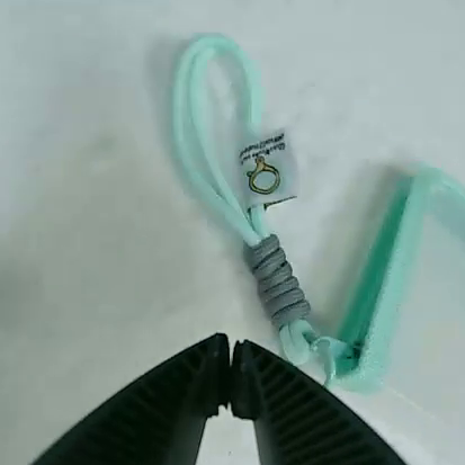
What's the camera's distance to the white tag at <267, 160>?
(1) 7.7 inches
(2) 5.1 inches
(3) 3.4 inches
(1)
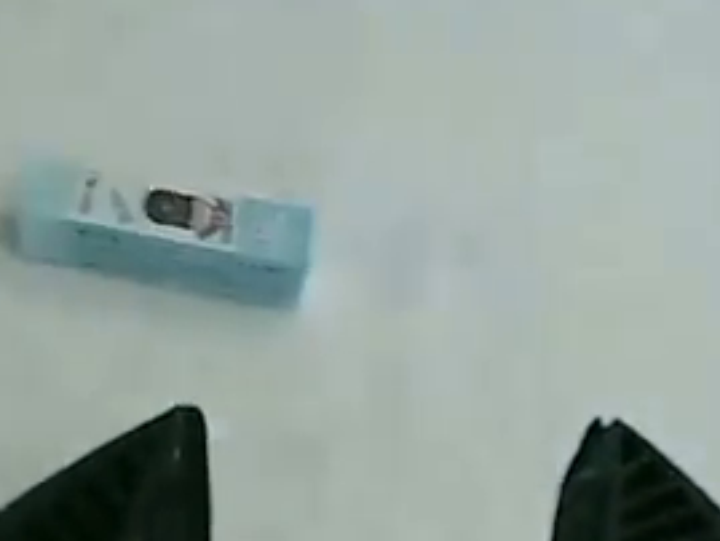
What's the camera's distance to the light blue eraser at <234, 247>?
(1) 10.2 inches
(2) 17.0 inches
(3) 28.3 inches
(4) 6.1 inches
(1)
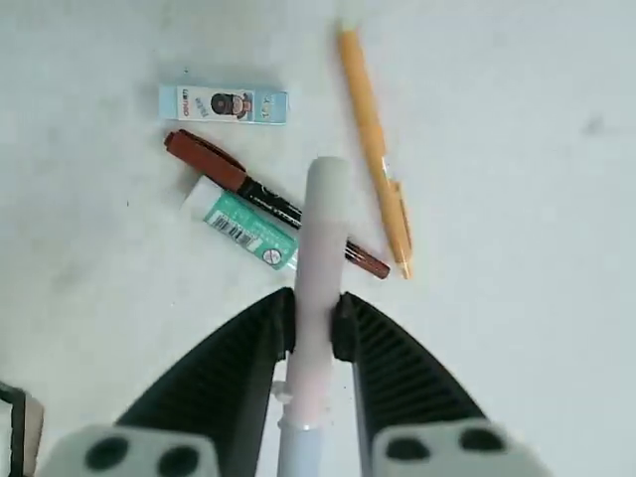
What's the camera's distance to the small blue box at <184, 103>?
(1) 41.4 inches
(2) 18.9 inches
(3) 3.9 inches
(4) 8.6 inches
(4)
